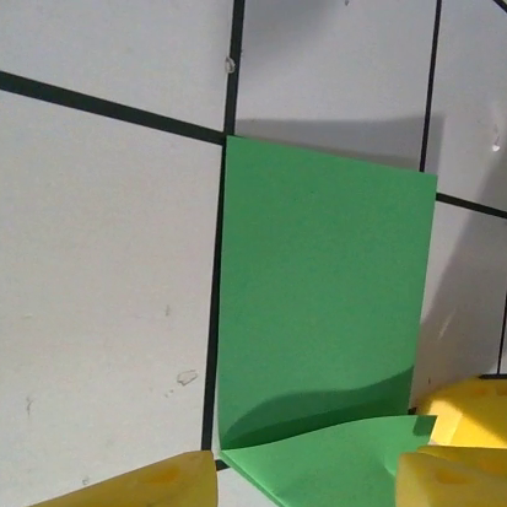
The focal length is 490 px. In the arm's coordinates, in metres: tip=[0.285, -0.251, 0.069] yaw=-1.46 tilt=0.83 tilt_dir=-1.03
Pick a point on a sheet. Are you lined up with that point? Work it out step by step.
Sheet: at (323, 282)
Where the gripper would land if lowered vertically: (153, 397)
Error right in the image ≈ 0.066 m
Error up in the image ≈ 0.027 m
Image right, in the arm's axes = (cos(yaw), sin(yaw)) = (cos(-1.46), sin(-1.46)) = (0.111, -0.994)
Image up, in the arm's axes = (-sin(yaw), cos(yaw)) = (0.994, 0.111)
Move = error right × image right + error up × image up = 0.066 × (0.111, -0.994) + 0.027 × (0.994, 0.111) = (0.034, -0.063) m
Goal = tip + move = (0.285, -0.251) + (0.034, -0.063) = (0.319, -0.314) m
Distance to move = √(0.034² + (-0.063)²) = 0.072 m
Lined up (within 0.02 m)? 0.072 ≥ 0.02, so no
